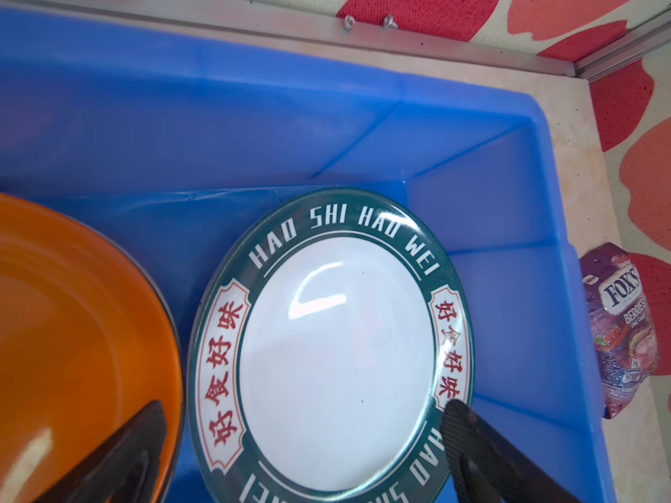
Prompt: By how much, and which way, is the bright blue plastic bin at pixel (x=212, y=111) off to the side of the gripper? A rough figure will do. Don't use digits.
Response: left three centimetres

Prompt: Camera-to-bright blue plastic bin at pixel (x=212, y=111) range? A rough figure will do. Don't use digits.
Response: nine centimetres

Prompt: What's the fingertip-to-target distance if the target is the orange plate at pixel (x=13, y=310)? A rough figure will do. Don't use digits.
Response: twelve centimetres

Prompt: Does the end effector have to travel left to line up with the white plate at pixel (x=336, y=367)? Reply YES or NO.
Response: NO

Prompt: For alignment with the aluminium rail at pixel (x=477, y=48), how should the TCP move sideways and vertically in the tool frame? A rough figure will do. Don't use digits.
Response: right twenty-one centimetres; up fourteen centimetres

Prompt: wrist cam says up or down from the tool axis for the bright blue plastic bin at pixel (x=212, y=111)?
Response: up

